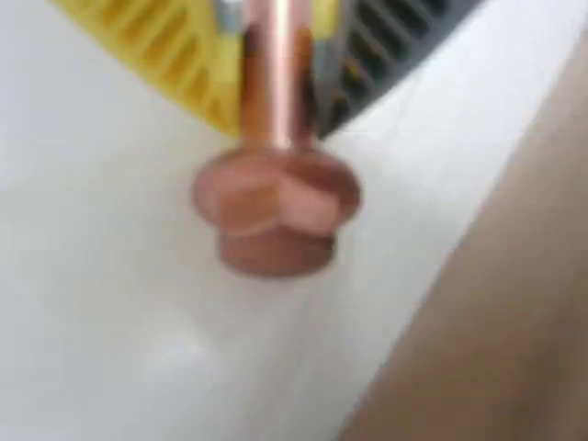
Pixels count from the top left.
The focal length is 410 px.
Give me the depth of the point at x=482, y=218.
A: 6.8 centimetres B: 23.1 centimetres C: 12.5 centimetres
=> C
